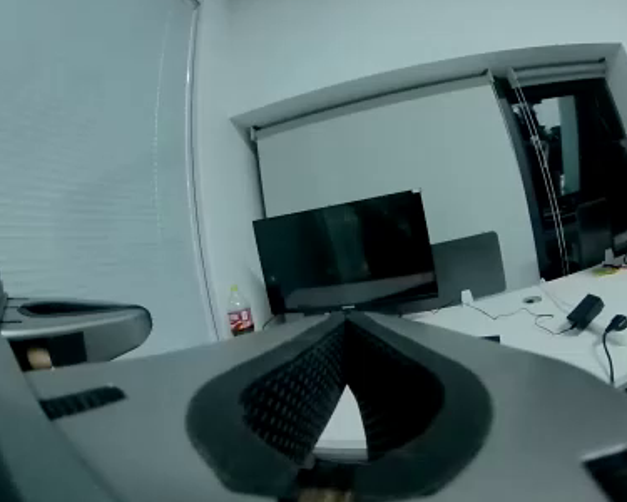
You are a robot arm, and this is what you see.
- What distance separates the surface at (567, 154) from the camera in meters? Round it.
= 0.91
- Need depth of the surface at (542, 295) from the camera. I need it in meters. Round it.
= 0.69
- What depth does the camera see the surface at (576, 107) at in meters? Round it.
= 0.84
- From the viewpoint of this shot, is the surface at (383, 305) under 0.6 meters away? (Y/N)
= N
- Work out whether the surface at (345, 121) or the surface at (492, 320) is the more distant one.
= surface at (345, 121)
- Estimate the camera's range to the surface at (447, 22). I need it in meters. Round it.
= 0.78
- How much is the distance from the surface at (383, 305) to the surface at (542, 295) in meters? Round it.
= 0.57
